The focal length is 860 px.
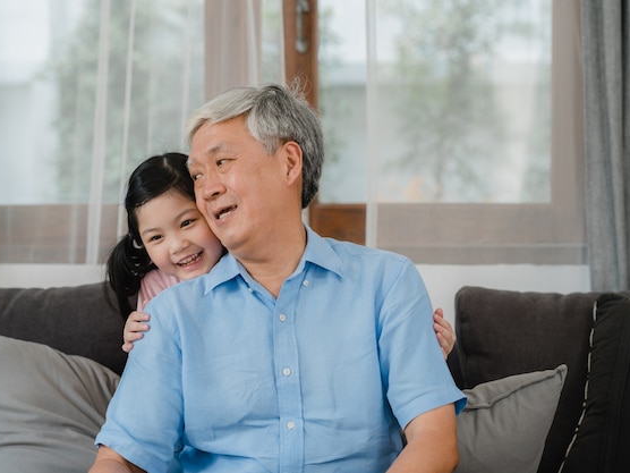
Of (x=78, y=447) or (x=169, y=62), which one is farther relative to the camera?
(x=169, y=62)

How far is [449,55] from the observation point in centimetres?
267

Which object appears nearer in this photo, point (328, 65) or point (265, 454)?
point (265, 454)

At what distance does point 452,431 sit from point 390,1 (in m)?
1.51

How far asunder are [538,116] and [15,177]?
1.67 metres

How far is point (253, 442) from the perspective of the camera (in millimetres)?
1610

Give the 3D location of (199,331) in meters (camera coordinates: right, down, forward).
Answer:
(-0.22, 0.18, 1.65)

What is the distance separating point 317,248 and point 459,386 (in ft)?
2.63

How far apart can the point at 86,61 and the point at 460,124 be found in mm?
1195

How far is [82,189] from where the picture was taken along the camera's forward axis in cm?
272

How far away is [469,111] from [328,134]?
0.46 metres

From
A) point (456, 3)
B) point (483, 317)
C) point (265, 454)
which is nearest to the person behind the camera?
point (265, 454)

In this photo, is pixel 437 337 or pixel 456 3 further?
pixel 456 3

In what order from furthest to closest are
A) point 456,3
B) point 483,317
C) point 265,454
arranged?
point 456,3, point 483,317, point 265,454

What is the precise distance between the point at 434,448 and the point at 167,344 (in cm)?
53

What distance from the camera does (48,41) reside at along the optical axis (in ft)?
8.94

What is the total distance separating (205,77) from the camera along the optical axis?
2.65 metres

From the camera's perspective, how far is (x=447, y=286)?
2.60 m

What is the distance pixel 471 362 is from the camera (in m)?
2.24

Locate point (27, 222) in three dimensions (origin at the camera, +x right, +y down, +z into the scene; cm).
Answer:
(-92, -4, 273)

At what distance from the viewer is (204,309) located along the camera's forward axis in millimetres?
1668

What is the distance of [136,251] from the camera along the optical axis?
2.16 metres

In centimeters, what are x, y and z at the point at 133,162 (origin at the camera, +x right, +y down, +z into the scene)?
(-57, -23, 267)
